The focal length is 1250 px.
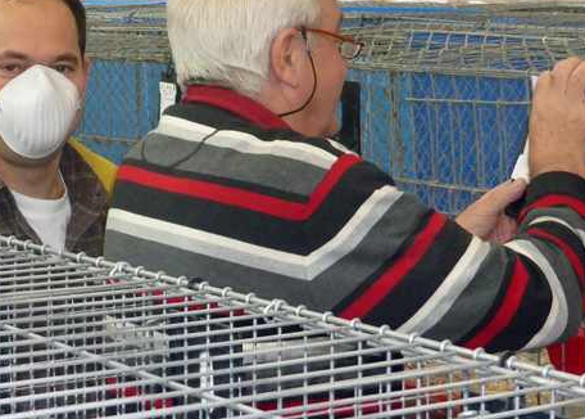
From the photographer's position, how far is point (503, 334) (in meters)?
1.66

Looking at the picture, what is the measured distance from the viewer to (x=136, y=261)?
6.01ft

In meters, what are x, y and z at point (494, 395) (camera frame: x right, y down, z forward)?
(0.16, 0.15, 1.01)

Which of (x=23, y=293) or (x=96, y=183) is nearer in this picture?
(x=23, y=293)

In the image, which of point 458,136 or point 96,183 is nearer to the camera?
point 96,183

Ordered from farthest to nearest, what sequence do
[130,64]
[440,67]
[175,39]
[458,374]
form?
[130,64], [440,67], [175,39], [458,374]

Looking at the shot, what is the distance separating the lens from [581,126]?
1.91 metres

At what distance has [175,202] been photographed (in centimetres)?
179

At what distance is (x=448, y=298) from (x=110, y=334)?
1.97 ft

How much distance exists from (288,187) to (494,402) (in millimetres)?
658

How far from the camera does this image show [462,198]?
4.25m

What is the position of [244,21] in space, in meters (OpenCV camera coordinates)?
(-0.07, -0.29, 1.91)

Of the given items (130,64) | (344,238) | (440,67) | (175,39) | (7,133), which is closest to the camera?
(344,238)

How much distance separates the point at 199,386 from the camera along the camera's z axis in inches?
41.9

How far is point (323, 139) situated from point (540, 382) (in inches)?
31.7

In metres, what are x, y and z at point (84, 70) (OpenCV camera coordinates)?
(-0.45, -0.30, 2.66)

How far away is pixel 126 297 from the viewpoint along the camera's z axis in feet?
4.33

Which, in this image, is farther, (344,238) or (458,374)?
(344,238)

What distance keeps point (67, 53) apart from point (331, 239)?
1139 mm

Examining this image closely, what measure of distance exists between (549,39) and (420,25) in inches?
42.9

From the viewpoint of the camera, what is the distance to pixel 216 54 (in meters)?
1.90

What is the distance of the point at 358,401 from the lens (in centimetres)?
99

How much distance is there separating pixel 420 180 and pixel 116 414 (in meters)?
3.29
